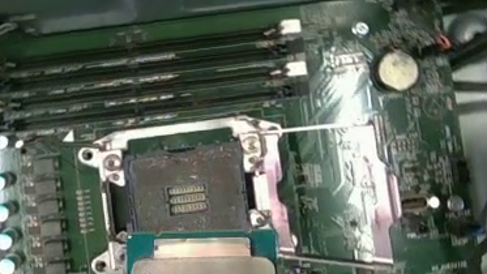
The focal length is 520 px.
Turning the picture 90 degrees anticlockwise into portrait, which half would hold the coin battery @ (396, 69), the top or bottom?
Answer: top
Assuming the lens faces south, is the socket west or east of the coin battery @ (396, 69)?
Answer: east
